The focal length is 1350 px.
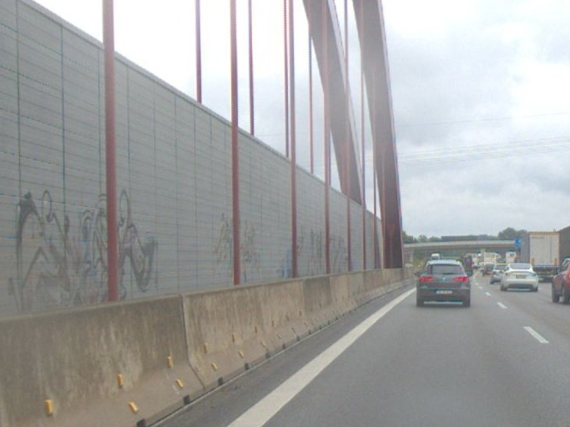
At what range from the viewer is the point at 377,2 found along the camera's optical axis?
70.1 m

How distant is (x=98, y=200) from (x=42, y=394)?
12.4 meters

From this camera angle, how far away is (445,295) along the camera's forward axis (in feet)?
133

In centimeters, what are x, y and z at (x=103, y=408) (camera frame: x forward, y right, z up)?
(1045, -135, -141)

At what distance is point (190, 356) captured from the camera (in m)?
14.1

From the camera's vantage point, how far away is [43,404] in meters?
9.05

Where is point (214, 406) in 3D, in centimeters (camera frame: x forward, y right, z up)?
(1391, -70, -188)

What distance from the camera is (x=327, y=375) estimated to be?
17.4 m

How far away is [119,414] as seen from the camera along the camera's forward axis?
10.6 m

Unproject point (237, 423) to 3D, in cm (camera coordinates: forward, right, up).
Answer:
(1227, -42, -180)

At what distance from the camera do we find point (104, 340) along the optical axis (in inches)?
425

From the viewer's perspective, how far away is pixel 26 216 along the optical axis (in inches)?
708

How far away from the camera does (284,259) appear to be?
43767 millimetres
